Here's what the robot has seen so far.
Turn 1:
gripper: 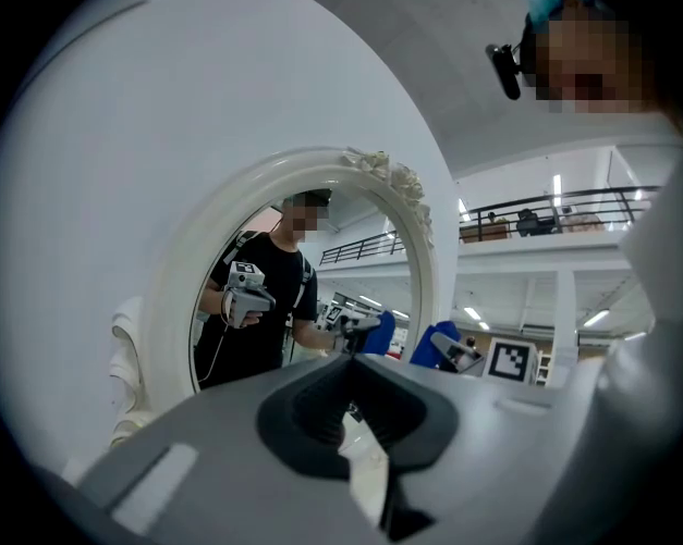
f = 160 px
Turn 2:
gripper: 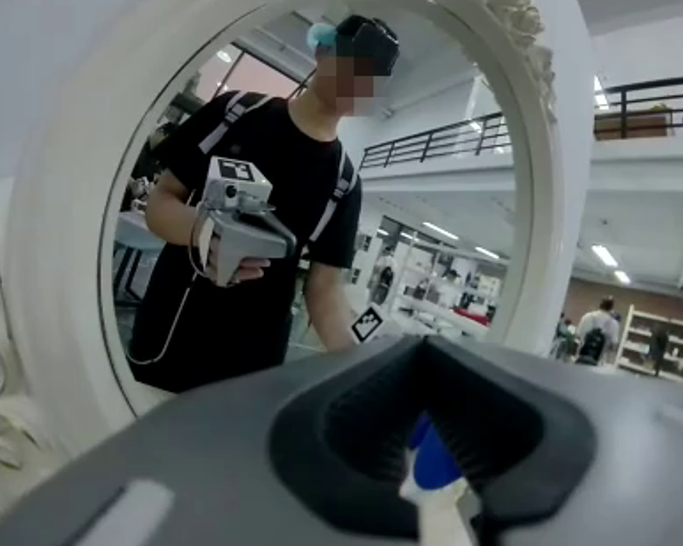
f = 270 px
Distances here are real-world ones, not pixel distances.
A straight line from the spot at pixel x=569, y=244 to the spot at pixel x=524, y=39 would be 42.0 cm long.
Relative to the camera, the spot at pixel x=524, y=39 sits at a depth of 17.9 cm.
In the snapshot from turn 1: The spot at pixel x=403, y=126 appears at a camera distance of 42.8 cm.
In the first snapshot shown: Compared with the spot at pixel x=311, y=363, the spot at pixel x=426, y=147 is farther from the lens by 43.6 cm.
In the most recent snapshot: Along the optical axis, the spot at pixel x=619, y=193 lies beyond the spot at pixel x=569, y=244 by 111.2 cm.
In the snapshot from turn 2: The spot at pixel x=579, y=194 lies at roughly 41.5 cm from the camera.
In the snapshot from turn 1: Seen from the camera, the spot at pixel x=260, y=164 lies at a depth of 16.8 cm.
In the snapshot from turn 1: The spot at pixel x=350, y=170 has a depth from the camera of 24.5 cm.
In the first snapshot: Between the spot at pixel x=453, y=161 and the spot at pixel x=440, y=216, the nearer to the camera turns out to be the spot at pixel x=440, y=216.
